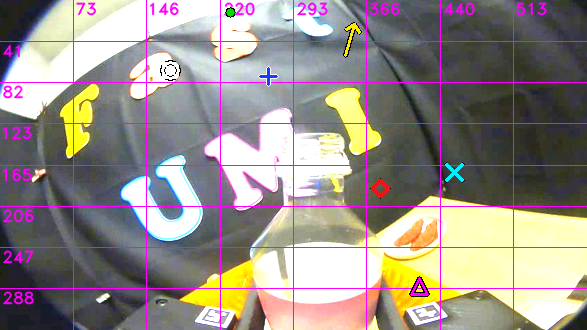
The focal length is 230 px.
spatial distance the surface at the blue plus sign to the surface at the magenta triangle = 34.7 inches.
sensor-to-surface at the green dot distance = 31.9 inches.
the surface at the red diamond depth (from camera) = 34.1 inches.
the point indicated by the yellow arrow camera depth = 36.9 inches.
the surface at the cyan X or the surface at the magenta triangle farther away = The surface at the cyan X.
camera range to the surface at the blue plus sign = 32.0 inches.
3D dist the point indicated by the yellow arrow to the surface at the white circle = 36.8 inches.
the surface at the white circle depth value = 29.0 inches.
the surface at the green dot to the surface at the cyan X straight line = 56.6 inches.
